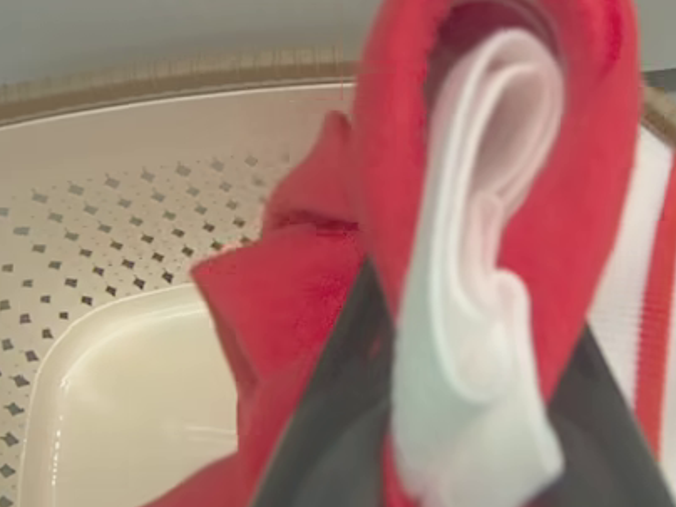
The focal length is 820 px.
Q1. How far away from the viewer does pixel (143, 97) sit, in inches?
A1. 9.6

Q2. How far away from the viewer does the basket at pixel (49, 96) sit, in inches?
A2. 9.4

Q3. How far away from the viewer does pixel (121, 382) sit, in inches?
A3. 13.5

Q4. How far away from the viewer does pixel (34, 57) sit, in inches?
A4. 11.0

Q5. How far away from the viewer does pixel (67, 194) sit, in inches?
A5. 10.7

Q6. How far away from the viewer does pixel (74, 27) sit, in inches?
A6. 10.4

